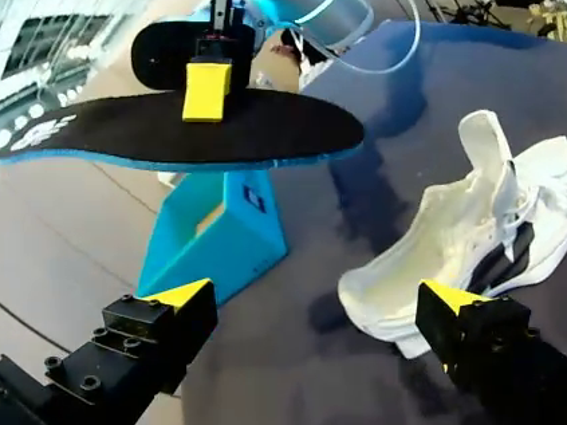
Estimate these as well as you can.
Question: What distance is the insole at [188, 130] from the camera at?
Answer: ~13.3 cm

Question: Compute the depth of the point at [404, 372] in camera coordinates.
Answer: ~24.2 cm

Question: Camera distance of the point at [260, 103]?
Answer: ~16.1 cm

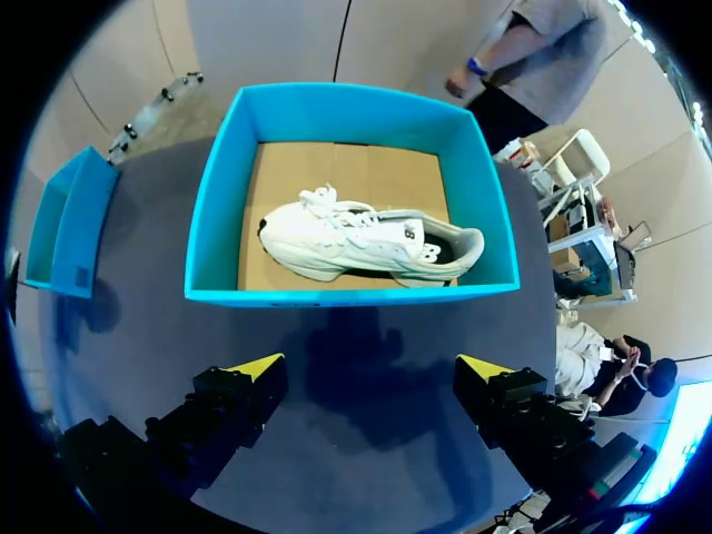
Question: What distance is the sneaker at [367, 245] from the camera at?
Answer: ~25.4 cm

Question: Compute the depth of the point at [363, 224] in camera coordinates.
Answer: ~26.6 cm

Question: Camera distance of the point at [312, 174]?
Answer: ~36.2 cm

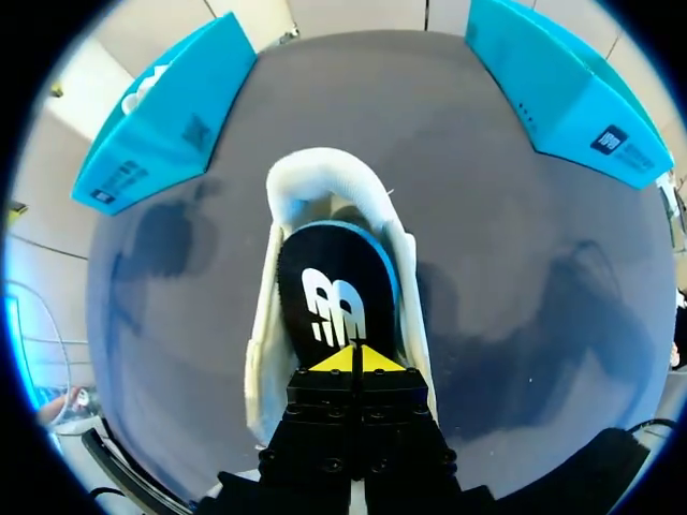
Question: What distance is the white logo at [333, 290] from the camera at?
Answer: ~9.9 cm

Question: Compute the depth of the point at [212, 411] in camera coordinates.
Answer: ~17.5 cm

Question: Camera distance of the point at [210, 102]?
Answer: ~19.7 cm

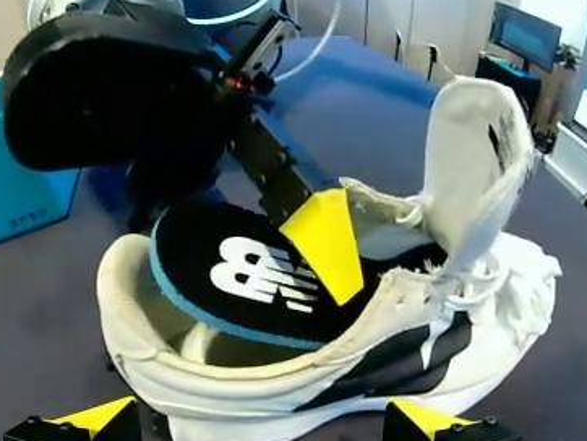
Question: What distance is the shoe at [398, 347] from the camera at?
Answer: ~12.5 cm

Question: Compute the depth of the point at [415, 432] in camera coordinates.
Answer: ~7.5 cm

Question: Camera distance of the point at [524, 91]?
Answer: ~189.9 cm

